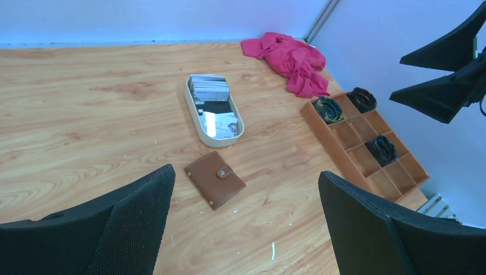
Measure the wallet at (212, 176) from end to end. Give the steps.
True span ~ 10.3 cm
Edges: (199, 158), (230, 198)
Span in pixels = sqrt((230 - 199)**2 + (198 - 158)**2) = 51 px
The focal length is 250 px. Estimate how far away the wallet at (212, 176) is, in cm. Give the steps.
Depth = focal length * true span / span in pixels = 250 * 10.3 / 51 = 50.5 cm
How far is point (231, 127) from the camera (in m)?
0.59
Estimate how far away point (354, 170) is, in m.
0.64
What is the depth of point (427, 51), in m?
0.38
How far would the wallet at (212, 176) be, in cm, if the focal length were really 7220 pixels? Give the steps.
Depth = focal length * true span / span in pixels = 7220 * 10.3 / 51 = 1458.2 cm
